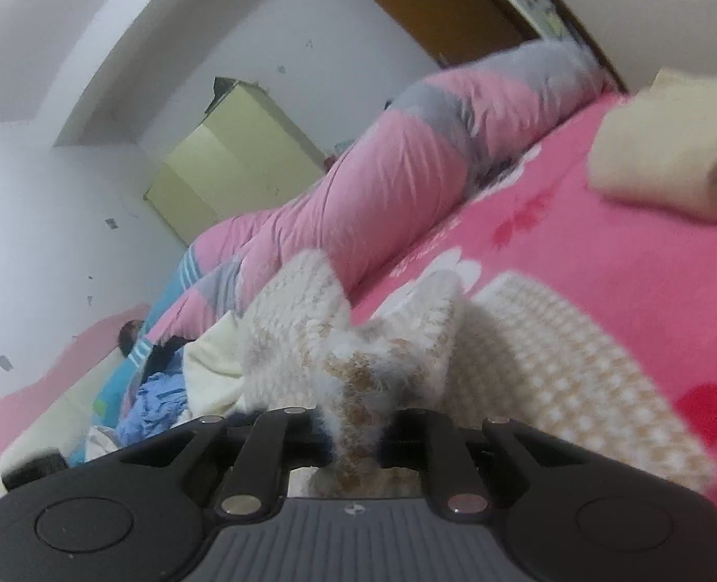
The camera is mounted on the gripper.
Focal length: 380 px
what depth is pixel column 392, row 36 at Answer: 2132 millimeters.
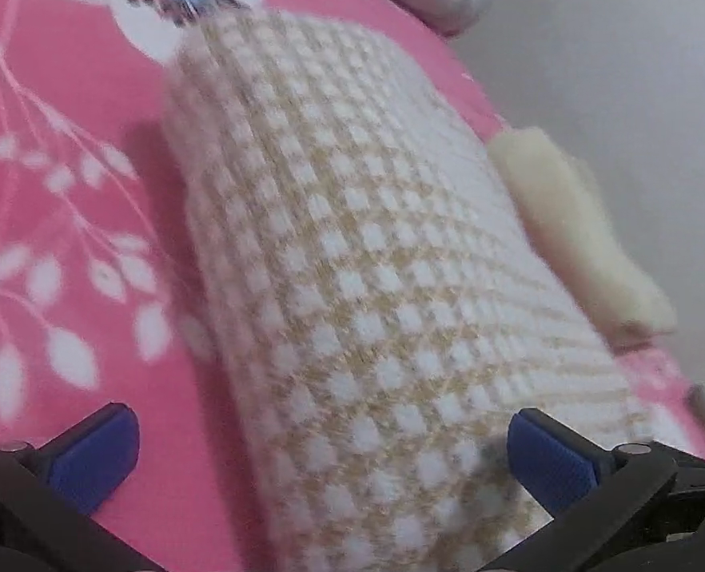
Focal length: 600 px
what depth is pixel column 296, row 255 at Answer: 180 millimeters.
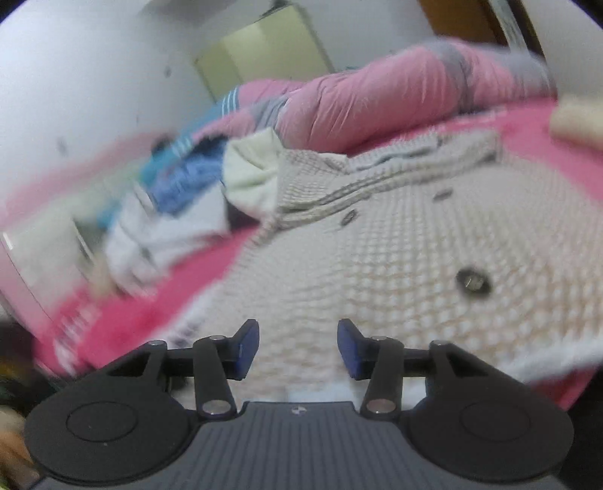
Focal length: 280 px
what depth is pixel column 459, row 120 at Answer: 613 millimeters.
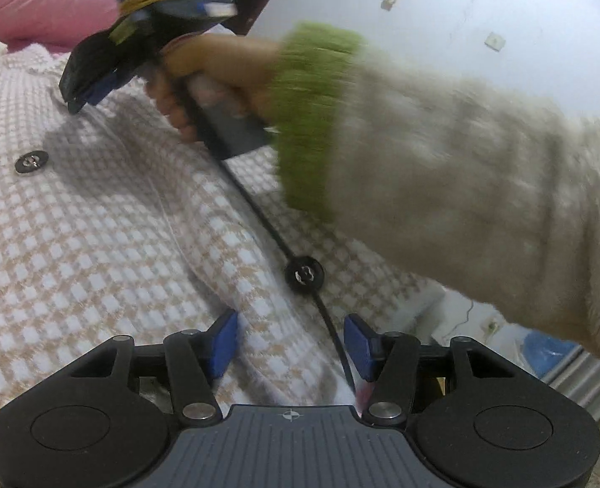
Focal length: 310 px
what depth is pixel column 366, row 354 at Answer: 100 millimeters.
